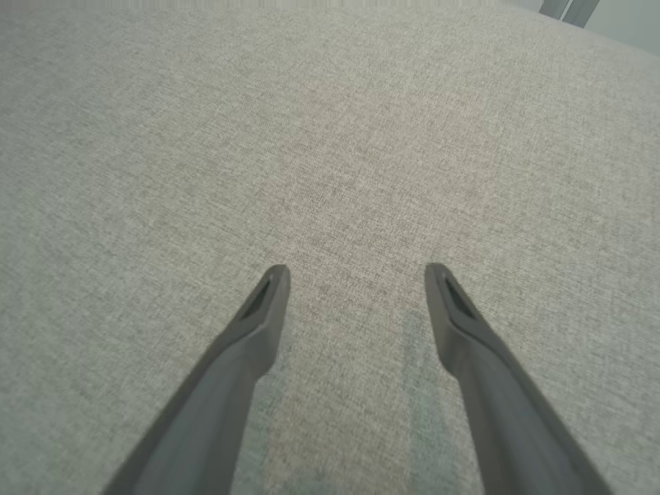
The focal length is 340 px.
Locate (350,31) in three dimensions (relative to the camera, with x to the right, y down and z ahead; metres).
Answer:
(0.014, -0.142, 0.220)

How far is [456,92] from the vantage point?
0.190m

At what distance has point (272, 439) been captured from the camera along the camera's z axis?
0.363 feet

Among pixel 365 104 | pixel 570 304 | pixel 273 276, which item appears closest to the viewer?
pixel 273 276

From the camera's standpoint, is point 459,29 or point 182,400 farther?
point 459,29

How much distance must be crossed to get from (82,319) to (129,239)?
0.035 m

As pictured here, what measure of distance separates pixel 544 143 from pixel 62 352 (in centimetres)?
23.4

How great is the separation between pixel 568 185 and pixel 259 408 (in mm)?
167

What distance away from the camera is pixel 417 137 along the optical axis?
0.556 ft

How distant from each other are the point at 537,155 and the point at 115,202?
0.201 meters

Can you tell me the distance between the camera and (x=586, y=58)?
0.748 feet

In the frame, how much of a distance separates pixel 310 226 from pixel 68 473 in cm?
11.9

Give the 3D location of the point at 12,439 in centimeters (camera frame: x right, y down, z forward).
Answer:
(-11.1, 6.7, 11.7)

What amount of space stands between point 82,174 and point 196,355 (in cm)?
10.4

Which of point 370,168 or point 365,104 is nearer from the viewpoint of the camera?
point 370,168

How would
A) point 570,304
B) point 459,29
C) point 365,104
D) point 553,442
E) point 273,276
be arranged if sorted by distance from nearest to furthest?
point 553,442 < point 273,276 < point 570,304 < point 365,104 < point 459,29

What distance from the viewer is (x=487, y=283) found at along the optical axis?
0.131 meters

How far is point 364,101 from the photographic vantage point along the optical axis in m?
0.182

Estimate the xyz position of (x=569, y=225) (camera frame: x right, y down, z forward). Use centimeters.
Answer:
(10.6, -1.0, 14.5)

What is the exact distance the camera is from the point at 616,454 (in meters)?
0.104

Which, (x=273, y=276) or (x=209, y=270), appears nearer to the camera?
(x=273, y=276)

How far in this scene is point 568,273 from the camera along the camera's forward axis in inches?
5.25

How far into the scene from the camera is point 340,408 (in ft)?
0.371
